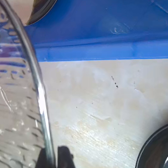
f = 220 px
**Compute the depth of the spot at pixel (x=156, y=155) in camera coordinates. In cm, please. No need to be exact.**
26 centimeters

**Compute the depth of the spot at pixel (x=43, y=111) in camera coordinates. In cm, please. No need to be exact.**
9 centimeters

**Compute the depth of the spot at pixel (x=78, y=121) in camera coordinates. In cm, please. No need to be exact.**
31 centimeters

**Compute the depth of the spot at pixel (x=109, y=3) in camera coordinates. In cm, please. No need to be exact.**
25 centimeters

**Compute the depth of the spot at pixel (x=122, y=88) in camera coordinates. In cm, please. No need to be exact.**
27 centimeters

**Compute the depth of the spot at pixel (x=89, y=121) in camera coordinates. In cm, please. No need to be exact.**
30 centimeters

